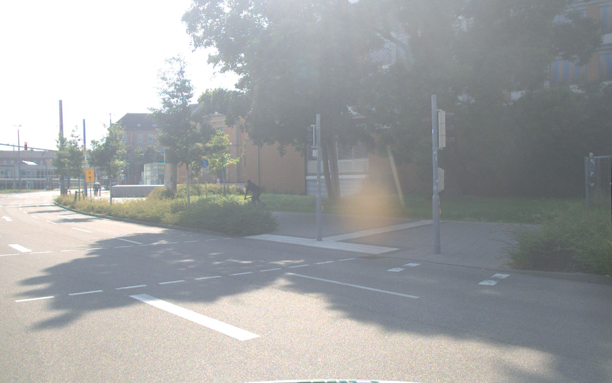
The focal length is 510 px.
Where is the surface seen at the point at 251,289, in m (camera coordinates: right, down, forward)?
(-0.91, 1.47, 7.84)

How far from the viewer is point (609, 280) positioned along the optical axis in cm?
833

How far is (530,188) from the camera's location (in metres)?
29.1

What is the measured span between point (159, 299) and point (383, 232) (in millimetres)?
9558

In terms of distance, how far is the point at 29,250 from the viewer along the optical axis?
13509 millimetres

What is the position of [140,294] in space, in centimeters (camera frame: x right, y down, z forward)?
(-256, 151, 773)

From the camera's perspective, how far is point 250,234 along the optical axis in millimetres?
16996

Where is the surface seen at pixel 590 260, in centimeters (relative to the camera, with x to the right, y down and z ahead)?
(469, 115, 864)

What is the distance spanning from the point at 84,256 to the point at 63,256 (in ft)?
1.46

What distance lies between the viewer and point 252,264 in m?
10.8

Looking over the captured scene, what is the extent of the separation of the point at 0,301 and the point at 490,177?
28.2 meters

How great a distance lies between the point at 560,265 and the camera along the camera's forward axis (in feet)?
30.5

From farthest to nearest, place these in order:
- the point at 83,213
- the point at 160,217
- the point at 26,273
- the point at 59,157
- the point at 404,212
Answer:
1. the point at 59,157
2. the point at 83,213
3. the point at 160,217
4. the point at 404,212
5. the point at 26,273

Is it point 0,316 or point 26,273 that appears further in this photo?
point 26,273

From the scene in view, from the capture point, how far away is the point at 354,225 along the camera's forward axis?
1808 cm

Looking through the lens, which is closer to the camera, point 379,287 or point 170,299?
point 170,299

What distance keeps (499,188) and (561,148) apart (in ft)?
26.7

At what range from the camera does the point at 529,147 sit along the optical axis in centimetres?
2586

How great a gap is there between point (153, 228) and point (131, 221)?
13.8 ft

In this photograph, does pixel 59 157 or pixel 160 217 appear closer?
pixel 160 217

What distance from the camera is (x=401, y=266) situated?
34.0ft

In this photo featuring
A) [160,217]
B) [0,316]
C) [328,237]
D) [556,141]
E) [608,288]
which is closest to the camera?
[0,316]

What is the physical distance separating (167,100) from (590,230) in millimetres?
16806
